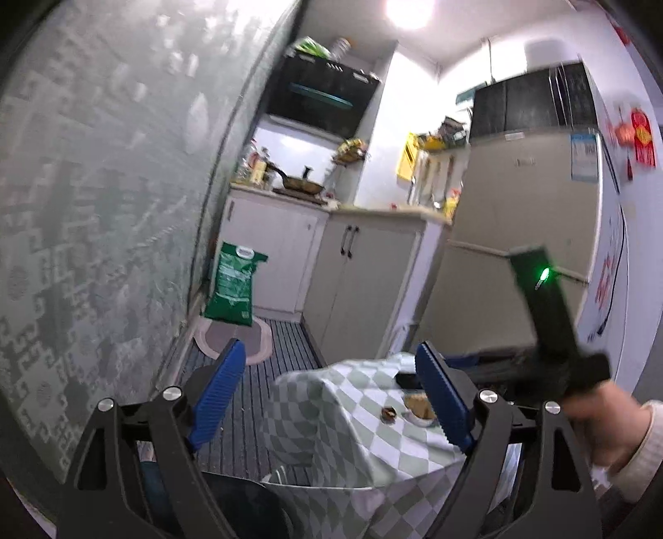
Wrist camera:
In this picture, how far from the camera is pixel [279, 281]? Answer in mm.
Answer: 1467 mm
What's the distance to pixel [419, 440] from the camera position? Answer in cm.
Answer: 21.1 cm
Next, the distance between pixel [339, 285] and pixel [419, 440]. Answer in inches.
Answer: 35.3 in
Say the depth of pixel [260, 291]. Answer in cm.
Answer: 145.3 cm
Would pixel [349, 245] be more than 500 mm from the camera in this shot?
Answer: Yes
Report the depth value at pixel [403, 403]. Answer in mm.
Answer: 282 mm
